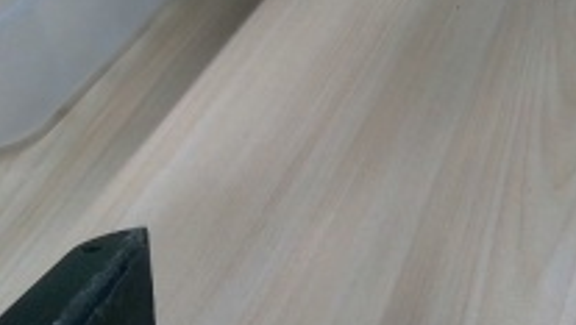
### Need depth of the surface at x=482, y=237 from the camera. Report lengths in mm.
183 mm, roughly.

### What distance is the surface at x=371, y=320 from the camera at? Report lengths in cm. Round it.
16 cm, roughly.

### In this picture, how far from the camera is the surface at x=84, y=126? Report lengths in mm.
Depth: 207 mm.

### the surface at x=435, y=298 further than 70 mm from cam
Yep

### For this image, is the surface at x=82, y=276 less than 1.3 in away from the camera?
Nope

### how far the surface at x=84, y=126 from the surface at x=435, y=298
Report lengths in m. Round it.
Roughly 0.13 m.

